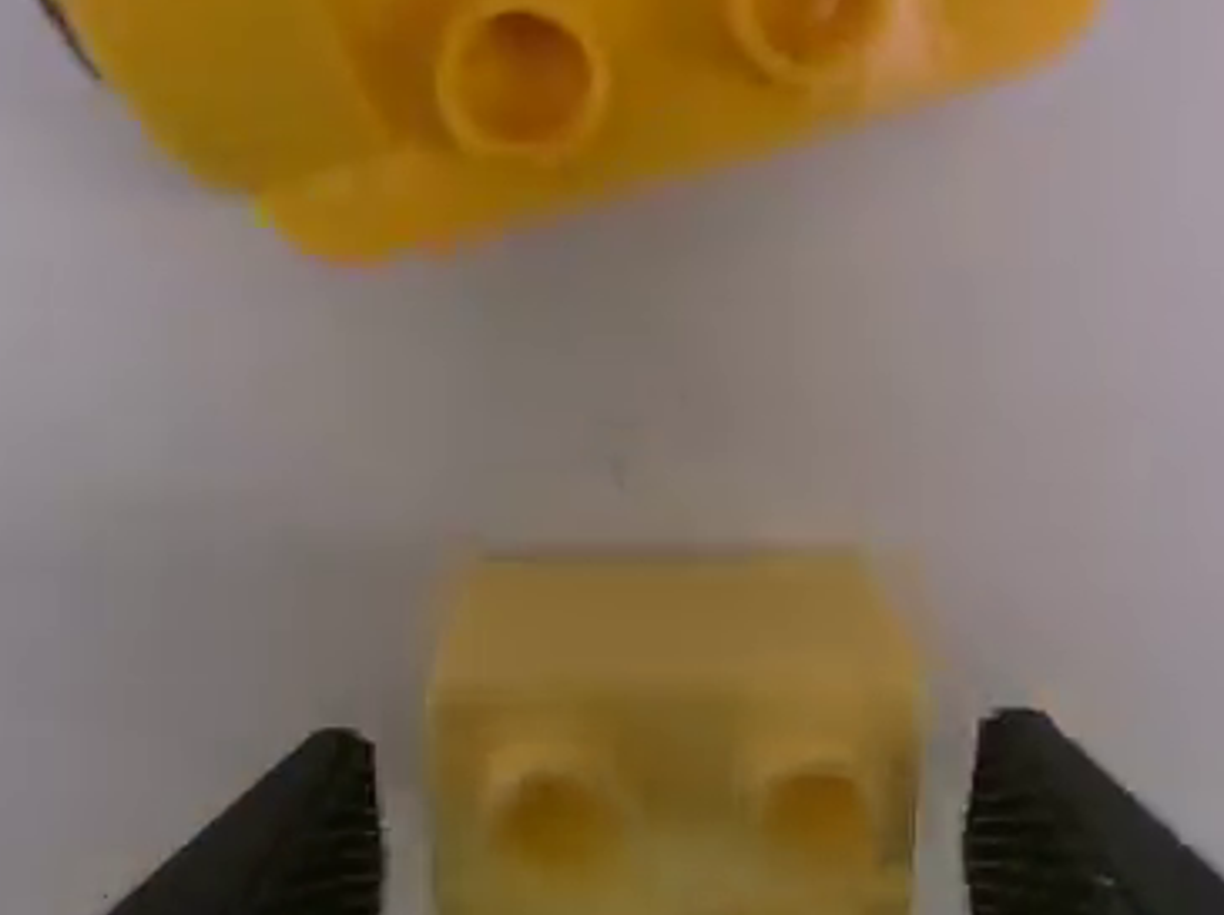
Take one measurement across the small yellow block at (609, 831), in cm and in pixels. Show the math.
Physical size ~ 3.2 cm
Edges: (430, 831), (917, 831)
Size in pixels = 917 - 430 = 487 px
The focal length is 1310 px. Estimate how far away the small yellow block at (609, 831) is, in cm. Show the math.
Depth = focal length * physical size / size in pixels = 1310 * 3.2 / 487 = 8.6 cm
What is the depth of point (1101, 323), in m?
0.104
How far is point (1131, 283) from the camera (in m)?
0.103
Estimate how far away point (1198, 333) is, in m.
0.105
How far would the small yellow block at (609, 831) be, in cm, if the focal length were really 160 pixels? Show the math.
Depth = focal length * physical size / size in pixels = 160 * 3.2 / 487 = 1.1 cm
